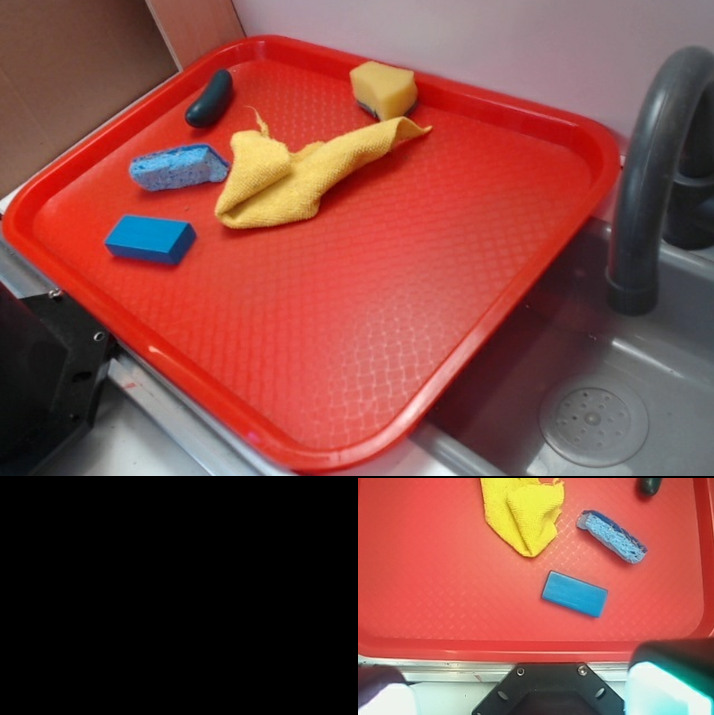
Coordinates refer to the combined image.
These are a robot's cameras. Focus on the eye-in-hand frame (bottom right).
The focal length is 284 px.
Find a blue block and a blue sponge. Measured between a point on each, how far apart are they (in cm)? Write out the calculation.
Blue block: at (573, 594), depth ≈ 27.6 cm
Blue sponge: at (611, 537), depth ≈ 27.6 cm
Offset in the image plane ≈ 6.7 cm
Depth offset = 27.6 − 27.6 = 0.0 cm
Straight-line distance = √(offset in the image plane² + depth offset²) = √(6.7² + 0.0²) = 6.7 cm
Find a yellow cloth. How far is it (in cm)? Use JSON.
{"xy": [514, 502], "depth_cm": 26.5}
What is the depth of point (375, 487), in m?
0.297
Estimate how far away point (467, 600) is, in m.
0.284
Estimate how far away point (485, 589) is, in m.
0.286
